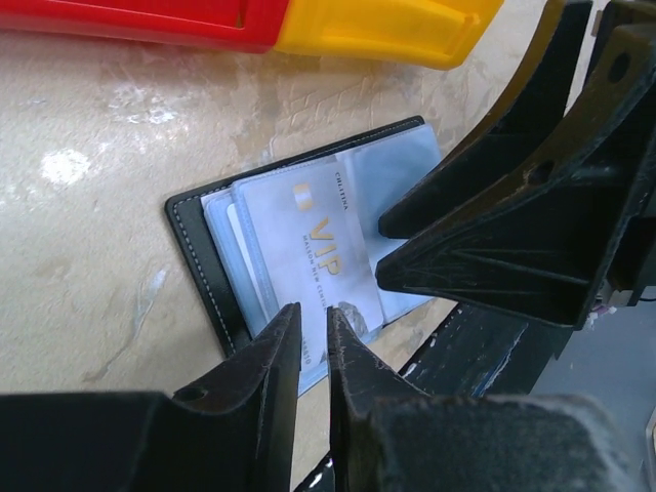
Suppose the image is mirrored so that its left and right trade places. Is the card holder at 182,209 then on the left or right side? Right
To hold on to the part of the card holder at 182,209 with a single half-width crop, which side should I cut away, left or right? Right
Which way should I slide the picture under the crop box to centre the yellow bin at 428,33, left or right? Left
